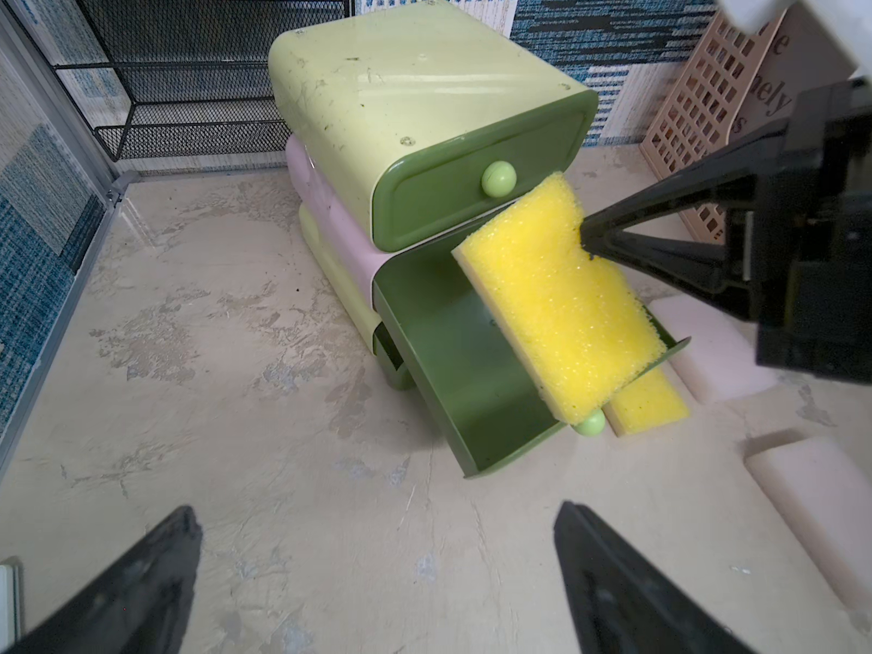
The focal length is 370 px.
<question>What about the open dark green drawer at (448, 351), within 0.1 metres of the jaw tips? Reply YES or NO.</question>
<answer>NO.</answer>
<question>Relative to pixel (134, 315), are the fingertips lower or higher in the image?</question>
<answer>Lower.</answer>
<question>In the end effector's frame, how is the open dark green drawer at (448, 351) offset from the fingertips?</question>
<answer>0.055 metres right, 0.078 metres down and 0.206 metres forward.</answer>
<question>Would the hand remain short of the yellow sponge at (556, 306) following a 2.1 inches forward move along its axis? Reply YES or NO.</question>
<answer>YES.</answer>
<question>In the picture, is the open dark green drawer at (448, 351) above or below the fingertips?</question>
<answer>Above.</answer>
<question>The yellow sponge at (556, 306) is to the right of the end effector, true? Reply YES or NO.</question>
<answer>YES.</answer>
